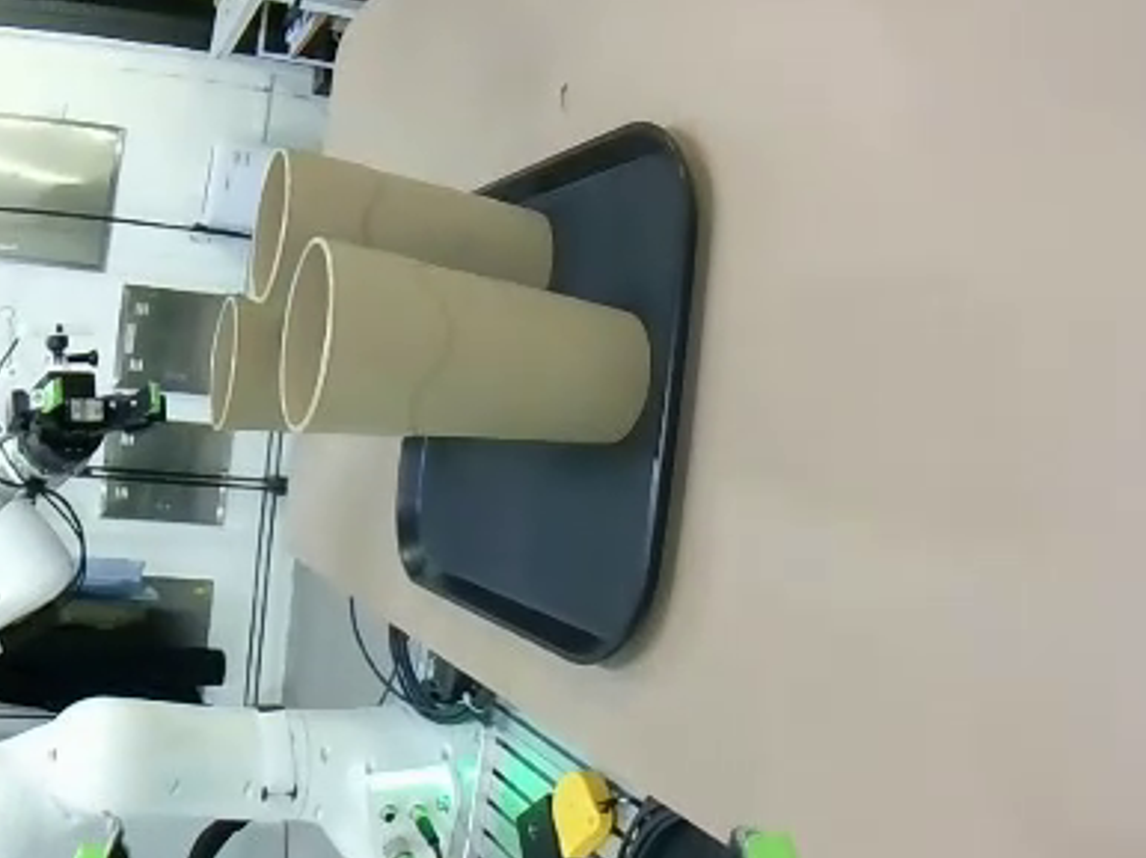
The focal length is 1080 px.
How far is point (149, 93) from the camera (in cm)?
406.1
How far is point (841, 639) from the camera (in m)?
0.36
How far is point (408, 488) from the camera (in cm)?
76.4
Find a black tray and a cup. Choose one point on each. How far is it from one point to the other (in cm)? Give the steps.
Black tray: pixel (538, 535), depth ~ 58.2 cm
Cup: pixel (399, 342), depth ~ 43.6 cm
Difference across the image ~ 10.5 cm
Depth difference = 58.2 - 43.6 = 14.6 cm
Distance = sqrt(difference across the image**2 + depth difference**2) = sqrt(10.5**2 + 14.6**2) = 18.0 cm
